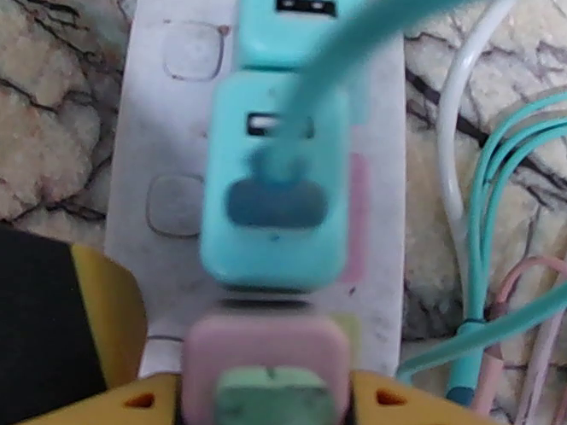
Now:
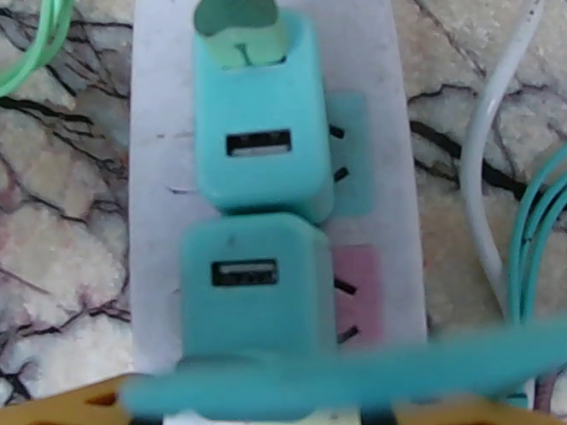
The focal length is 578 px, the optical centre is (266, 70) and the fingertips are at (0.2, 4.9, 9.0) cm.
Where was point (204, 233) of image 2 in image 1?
[242, 83]
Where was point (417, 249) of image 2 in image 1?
[402, 166]
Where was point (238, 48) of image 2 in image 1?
out of view
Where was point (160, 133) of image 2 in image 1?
[166, 18]
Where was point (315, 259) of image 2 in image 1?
[347, 128]
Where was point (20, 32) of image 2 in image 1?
out of view
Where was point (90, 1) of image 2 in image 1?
out of view
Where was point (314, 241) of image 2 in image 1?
[347, 111]
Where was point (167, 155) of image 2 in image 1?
[171, 40]
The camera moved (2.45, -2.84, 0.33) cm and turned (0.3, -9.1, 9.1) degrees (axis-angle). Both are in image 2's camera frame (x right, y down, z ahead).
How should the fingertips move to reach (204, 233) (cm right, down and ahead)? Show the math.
Match in image 1: (242, 83)
Lens distortion: small
Without the rotation = (242, 83) rotated by (-0.3, 9.1, -9.1) degrees = (336, 82)
Parallax in y = 82 - 233 = -151 px
Pixels from centre = 82 - 70 = 12 px
Depth = (focal length * move down - pixels from centre * move ahead) / parallax = (578 * (-2.84) - 12 * 0.33) / (-151) = (-1641.52 - 3.96) / (-151) = -1645.48 / (-151) = 10.9 cm
Right of the camera = (x - centre x) * depth / focal length = (204 - 266) * 10.9 / 578 = -1.2 cm
Down from the camera = (y - centre y) * depth / focal length = (233 - 70) * 10.9 / 578 = 3.1 cm
Offset = (right, down, depth) - fingertips = (-1.2, 3.1, 10.9) - (0.2, 4.9, 9.0) = (-1.4, -1.8, 1.9) cm
Between the fingers? no
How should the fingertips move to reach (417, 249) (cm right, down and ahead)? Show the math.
Match in image 1: (402, 166)
Lens distortion: too large to triangulate
Depth ~ 13.9 cm
Right of the camera ~ 3.9 cm
Down from the camera ~ 4.6 cm
Offset = (right, down, depth) - fingertips = (3.9, 4.6, 13.9) - (0.2, 4.9, 9.0) = (3.7, -0.3, 4.9) cm
Between the fingers? no
